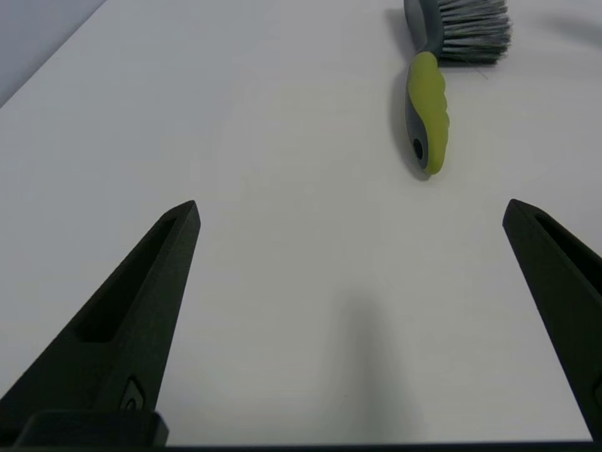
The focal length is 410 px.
### Check whether the distance from the camera to the point at (541,143) is below 40 centimetres. (yes/no)
Yes

### Check whether the distance from the camera to the point at (73,55) is below 82 centimetres. (yes/no)
Yes

### Check whether the distance from the camera to the point at (224,62) is below 20 centimetres. (yes/no)
No

### Check whether the distance from the camera to the point at (61,242) is below 30 centimetres. (yes/no)
Yes

### Check whether the distance from the camera to the point at (394,422) is below 8 centimetres. (yes/no)
No

### Check whether the distance from the camera to the point at (447,316) is below 10 centimetres. (yes/no)
No

### The point at (444,35) is how far from the camera? Round it.
About 34 centimetres

### Checking: how far is the point at (394,422) from the point at (444,35)? Round it.
About 31 centimetres

